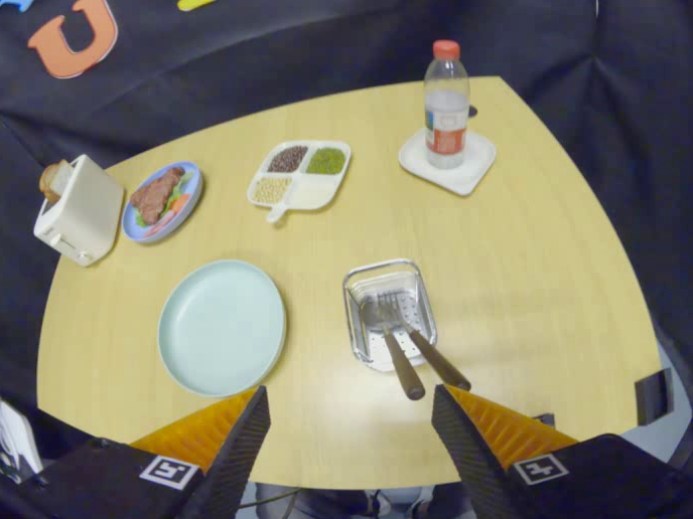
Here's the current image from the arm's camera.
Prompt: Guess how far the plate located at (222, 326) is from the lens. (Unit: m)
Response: around 0.401 m

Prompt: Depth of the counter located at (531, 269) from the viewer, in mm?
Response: around 352 mm

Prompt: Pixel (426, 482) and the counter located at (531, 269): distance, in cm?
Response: around 30.9 cm

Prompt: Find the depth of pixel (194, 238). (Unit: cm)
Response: around 51.0 cm

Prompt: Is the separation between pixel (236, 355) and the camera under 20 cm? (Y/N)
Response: N

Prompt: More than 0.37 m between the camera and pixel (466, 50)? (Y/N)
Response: Y

